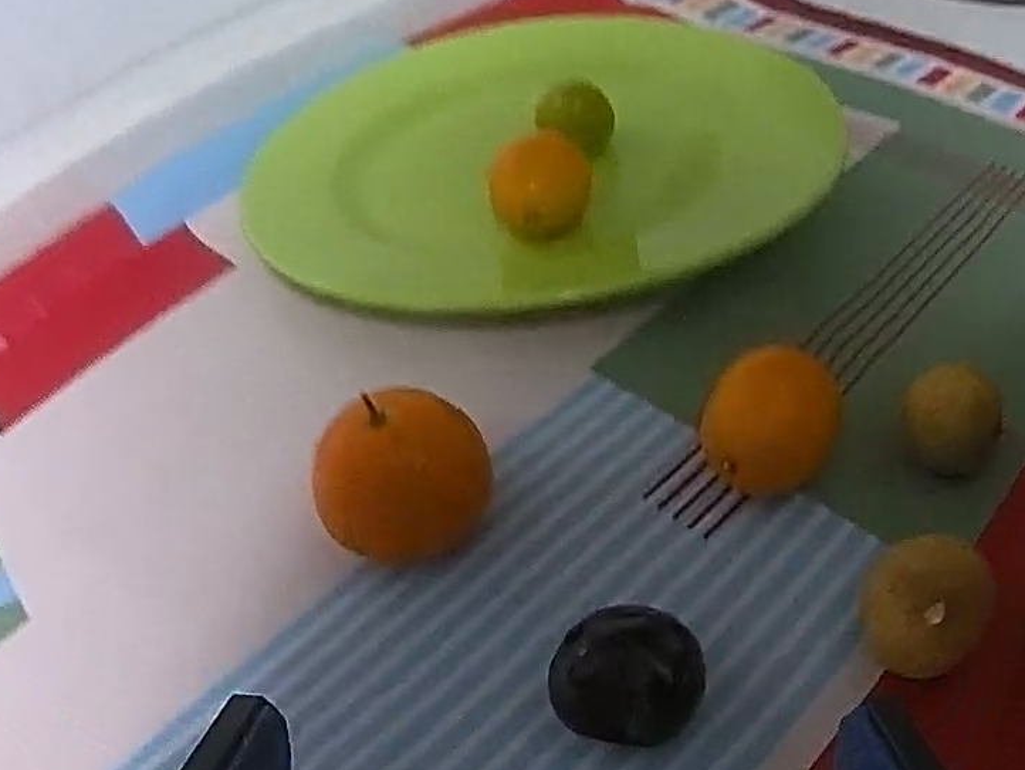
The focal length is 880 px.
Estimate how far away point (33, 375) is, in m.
0.266
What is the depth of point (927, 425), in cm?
18.3
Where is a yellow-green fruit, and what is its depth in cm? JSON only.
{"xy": [954, 416], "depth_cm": 17.9}
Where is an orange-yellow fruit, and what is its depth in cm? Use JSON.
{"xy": [402, 468], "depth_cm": 17.7}
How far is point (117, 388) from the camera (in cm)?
25.6
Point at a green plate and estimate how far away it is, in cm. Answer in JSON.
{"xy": [362, 198], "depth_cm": 29.8}
